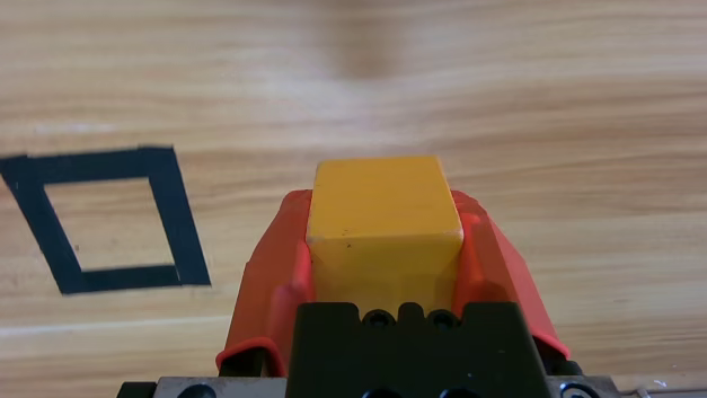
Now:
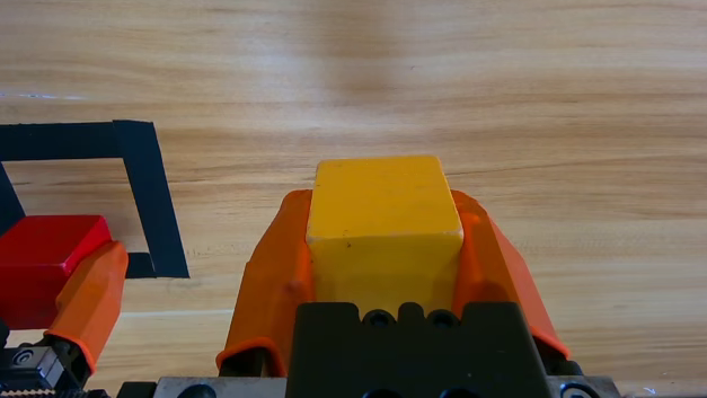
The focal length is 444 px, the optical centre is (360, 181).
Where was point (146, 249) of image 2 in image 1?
[171, 260]
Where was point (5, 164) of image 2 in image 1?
[46, 188]
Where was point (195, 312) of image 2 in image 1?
[219, 318]
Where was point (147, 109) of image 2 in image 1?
[168, 135]
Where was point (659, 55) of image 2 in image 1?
[635, 61]
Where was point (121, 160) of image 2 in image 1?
[146, 181]
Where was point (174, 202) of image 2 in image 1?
[194, 216]
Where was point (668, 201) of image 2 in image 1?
[659, 196]
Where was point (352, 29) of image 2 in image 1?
[347, 54]
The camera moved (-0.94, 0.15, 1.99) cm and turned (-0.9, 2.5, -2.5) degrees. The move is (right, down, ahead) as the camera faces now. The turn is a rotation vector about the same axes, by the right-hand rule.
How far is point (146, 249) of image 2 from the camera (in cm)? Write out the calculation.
Same point in image 1: (171, 260)
Lens distortion: small
Without the rotation = (171, 260) rotated by (0.9, -2.5, 2.5) degrees = (145, 245)
Parallax in y = 245 − 249 = -4 px, too small to triangulate
Estimated depth ≈ 25.7 cm
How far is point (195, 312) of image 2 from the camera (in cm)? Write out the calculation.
Same point in image 1: (219, 318)
Lens distortion: small
Without the rotation = (219, 318) rotated by (0.9, -2.5, 2.5) degrees = (192, 306)
Parallax in y = 306 − 312 = -6 px, too small to triangulate
Estimated depth ≈ 28.4 cm
